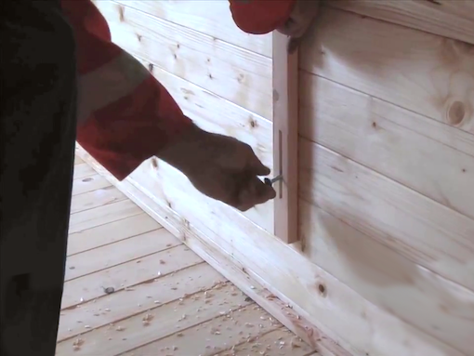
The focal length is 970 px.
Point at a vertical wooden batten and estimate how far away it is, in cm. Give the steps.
Position in the image: (285, 138)
Edge pixels: (283, 35), (287, 242)
Size in the image = sqrt((287 - 283)**2 + (242 - 35)**2) = 207 px
Real size ~ 36.0 cm
Depth = focal length * real size / size in the image = 970 * 36.0 / 207 = 168.7 cm
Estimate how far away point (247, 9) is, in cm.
154.1
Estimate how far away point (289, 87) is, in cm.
163.5
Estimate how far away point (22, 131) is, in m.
1.14
